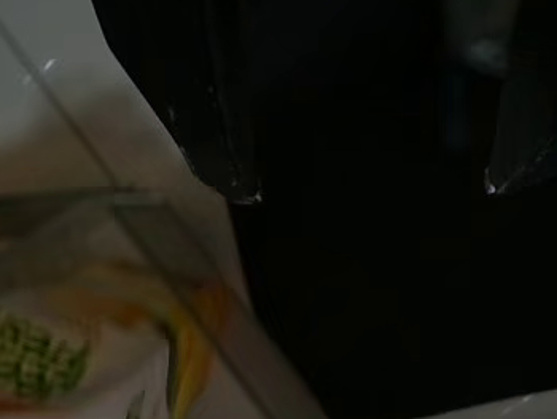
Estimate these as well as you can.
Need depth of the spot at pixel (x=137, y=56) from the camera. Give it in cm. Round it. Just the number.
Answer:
8
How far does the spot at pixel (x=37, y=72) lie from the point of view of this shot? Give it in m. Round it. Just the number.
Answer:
0.69
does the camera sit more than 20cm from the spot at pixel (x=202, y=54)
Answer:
No.
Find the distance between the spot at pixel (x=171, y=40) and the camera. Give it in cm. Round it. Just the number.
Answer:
7
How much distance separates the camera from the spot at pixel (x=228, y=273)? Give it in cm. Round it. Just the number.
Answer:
68
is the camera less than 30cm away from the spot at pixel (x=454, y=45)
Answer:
No.
